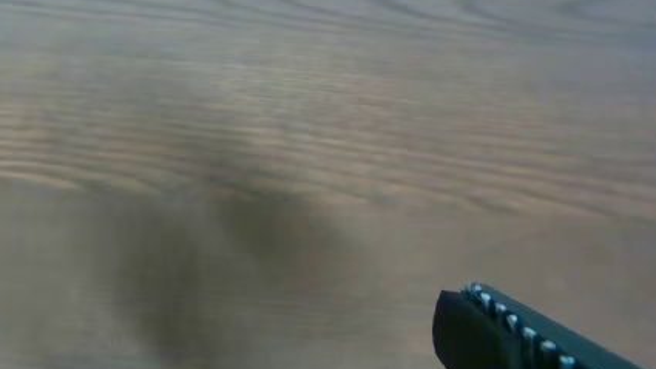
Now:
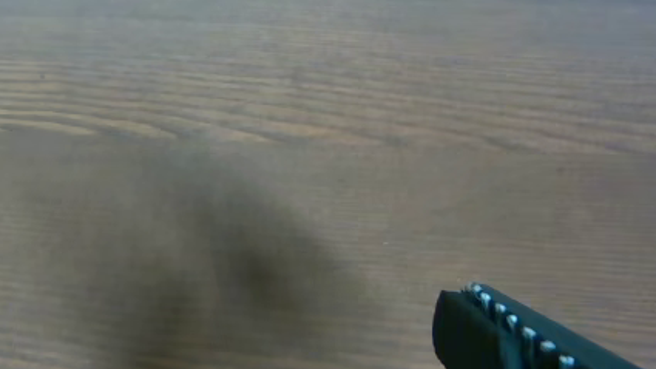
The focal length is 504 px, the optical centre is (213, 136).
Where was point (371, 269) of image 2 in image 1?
[349, 341]
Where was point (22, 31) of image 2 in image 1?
[8, 69]
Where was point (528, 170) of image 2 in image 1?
[510, 234]
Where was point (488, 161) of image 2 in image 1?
[471, 223]
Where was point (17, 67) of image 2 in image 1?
[3, 110]
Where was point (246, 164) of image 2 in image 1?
[230, 224]
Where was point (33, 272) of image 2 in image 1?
[17, 341]
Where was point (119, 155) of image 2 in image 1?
[104, 212]
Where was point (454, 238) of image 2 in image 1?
[433, 308]
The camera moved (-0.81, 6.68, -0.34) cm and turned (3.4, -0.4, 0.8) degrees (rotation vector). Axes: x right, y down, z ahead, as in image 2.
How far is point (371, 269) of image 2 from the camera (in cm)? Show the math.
Match in image 1: (349, 341)
Lens distortion: small
Without the rotation = (349, 341) rotated by (-3.4, 0.4, -0.8) degrees = (360, 375)
Parallax in y = 375 - 269 = 106 px
Pixels from centre = 375 - 136 = 239 px
Depth = (focal length * move down - pixels from centre * move ahead) / parallax = (504 * 6.68 - 239 * (-0.34)) / 106 = (3366.72 - (-81.26)) / 106 = 3447.98 / 106 = 32.5 cm
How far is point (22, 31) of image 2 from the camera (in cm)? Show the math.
Match in image 1: (8, 69)
Lens distortion: small
Without the rotation = (8, 69) rotated by (-3.4, 0.4, -0.8) degrees = (13, 102)
Parallax in y = 102 - 31 = 71 px
Pixels from centre = 102 - 136 = -34 px
Depth = (focal length * move down - pixels from centre * move ahead) / parallax = (504 * 6.68 - (-34) * (-0.34)) / 71 = (3366.72 - 11.56) / 71 = 3355.16 / 71 = 47.3 cm
